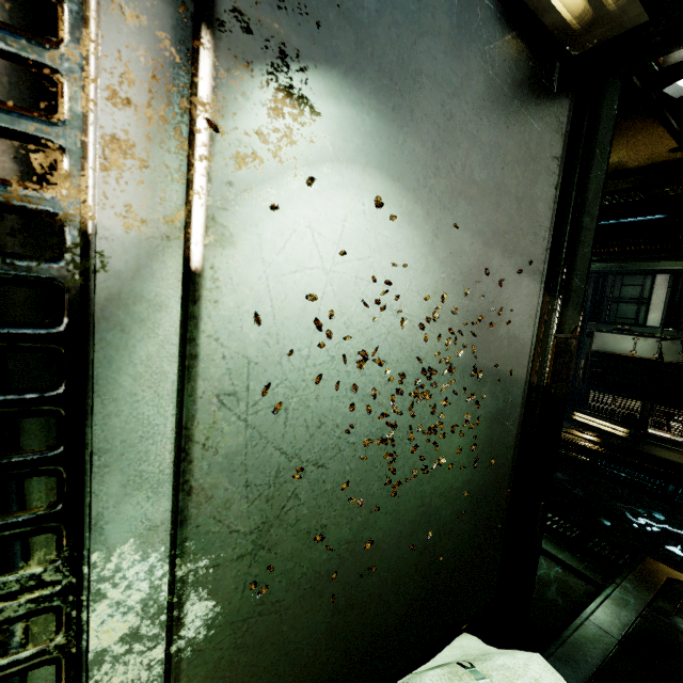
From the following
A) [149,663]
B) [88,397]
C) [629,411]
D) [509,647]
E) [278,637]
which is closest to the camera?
[88,397]

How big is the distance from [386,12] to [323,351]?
0.97 meters

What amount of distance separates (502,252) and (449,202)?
0.38 metres

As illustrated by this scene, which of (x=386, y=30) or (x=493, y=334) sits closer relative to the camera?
(x=386, y=30)

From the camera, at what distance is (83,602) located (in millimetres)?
759

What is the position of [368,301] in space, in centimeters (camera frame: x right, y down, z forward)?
(9, -13, 108)

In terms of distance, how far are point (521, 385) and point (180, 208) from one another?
1.64 meters

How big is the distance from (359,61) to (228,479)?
3.89 feet

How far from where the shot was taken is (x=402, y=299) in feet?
3.79

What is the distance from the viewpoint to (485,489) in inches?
64.4

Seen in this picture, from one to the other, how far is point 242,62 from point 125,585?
121 cm

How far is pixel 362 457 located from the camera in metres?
1.01

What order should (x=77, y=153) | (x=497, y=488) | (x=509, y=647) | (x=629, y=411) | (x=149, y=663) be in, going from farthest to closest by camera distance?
(x=629, y=411)
(x=509, y=647)
(x=497, y=488)
(x=149, y=663)
(x=77, y=153)

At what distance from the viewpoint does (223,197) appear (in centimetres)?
79

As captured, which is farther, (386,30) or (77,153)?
(386,30)

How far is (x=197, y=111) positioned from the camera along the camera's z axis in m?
0.74

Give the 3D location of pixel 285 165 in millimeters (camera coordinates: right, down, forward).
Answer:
(-142, -445, 865)

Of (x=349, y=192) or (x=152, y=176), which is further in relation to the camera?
(x=349, y=192)

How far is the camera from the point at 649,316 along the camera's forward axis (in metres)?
9.59

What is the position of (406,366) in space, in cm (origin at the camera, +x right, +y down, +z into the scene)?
(23, 9, 121)

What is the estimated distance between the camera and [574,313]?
1.89 m

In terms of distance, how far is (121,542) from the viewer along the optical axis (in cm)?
75

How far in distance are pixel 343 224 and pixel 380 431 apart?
27.4 inches
